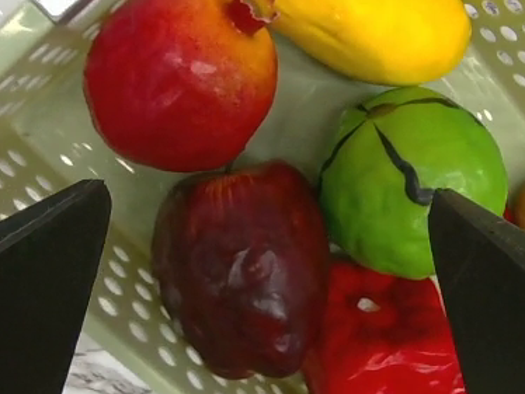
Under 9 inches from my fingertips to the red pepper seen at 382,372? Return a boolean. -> True
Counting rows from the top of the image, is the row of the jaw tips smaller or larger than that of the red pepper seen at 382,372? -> Smaller
